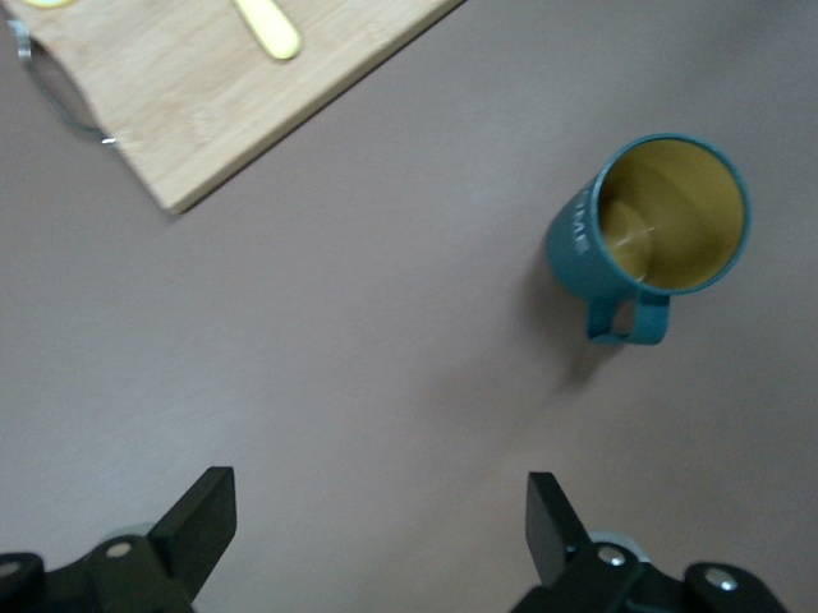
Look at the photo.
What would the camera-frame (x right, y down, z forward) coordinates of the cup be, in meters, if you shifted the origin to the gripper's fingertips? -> (0.174, -0.119, 0.165)
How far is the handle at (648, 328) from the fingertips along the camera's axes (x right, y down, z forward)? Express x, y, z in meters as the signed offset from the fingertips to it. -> (0.134, -0.053, 0.094)
